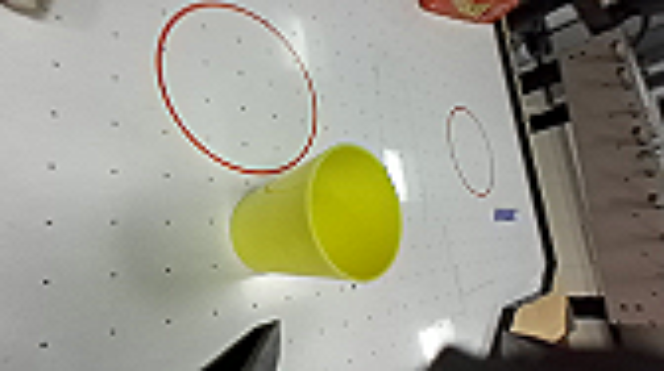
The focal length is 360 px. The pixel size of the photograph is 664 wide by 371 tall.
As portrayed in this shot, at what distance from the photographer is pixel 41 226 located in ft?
0.513

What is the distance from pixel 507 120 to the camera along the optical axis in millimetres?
603

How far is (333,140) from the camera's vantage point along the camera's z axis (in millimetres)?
298

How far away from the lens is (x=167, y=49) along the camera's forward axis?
0.701ft

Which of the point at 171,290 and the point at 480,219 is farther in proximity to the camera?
the point at 480,219

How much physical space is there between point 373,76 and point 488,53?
352 mm

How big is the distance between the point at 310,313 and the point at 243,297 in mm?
53

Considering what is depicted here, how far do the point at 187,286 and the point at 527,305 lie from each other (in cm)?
42.9

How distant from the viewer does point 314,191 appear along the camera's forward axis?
0.763ft

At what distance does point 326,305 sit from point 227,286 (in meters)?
0.078

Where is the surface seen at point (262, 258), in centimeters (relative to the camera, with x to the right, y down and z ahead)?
(-3.8, 4.0, 19.8)

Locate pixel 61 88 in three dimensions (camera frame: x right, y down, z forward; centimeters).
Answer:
(-13.0, -4.7, 17.2)

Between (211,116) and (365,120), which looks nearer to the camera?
(211,116)

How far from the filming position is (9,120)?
0.513 ft

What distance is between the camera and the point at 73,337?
157 mm

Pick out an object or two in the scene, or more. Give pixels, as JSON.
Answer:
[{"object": "red ring", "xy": [239, 88]}]

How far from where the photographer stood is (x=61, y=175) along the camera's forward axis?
0.542 feet

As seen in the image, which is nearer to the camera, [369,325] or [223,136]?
[223,136]
